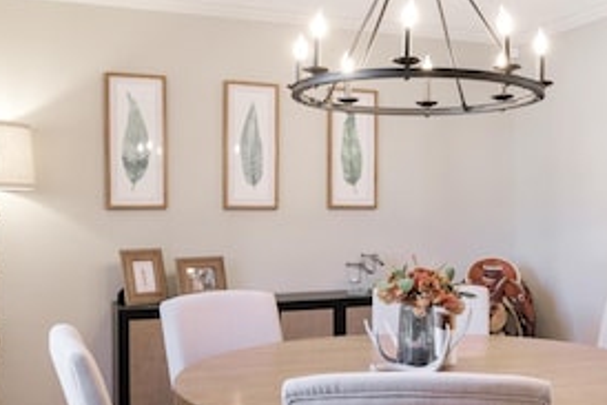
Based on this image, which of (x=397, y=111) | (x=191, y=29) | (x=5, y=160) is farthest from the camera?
(x=191, y=29)

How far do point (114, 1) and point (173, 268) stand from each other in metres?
1.40

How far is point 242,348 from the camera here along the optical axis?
2.91 meters

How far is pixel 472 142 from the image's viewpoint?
494cm

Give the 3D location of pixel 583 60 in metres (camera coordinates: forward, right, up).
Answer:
(4.30, 1.55, 0.79)

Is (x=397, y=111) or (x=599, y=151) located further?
(x=599, y=151)

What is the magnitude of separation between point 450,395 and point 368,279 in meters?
3.27

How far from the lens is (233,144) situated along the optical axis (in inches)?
175

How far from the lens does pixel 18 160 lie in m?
3.80

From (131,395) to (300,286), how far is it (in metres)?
1.09

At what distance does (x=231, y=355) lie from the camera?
8.84ft

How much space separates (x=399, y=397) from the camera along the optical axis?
55.9 inches

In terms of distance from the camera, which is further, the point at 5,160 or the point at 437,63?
the point at 437,63

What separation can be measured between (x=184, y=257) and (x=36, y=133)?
0.94 m

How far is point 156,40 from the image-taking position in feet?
14.3

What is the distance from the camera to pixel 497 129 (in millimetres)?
4994

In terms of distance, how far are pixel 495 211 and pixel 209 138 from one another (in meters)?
1.83

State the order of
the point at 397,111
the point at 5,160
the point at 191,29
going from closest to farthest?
the point at 397,111 → the point at 5,160 → the point at 191,29

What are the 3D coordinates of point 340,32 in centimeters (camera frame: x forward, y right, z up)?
(462, 22, 97)

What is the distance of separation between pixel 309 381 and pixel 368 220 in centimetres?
329

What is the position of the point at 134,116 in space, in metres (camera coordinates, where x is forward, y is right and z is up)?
(4.30, -0.85, 0.44)

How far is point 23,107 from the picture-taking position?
4.17 m
